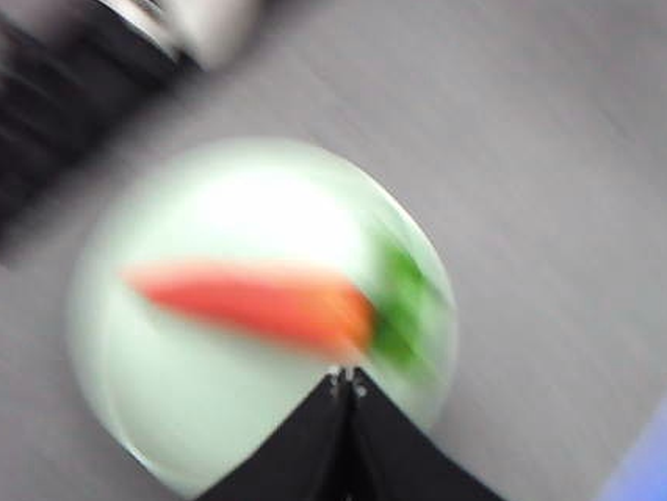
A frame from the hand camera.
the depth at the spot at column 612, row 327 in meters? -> Approx. 0.385 m
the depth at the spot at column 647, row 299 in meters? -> Approx. 0.390 m
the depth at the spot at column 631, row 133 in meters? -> Approx. 0.445 m
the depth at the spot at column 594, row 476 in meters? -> Approx. 0.350 m
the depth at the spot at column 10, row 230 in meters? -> Approx. 0.459 m
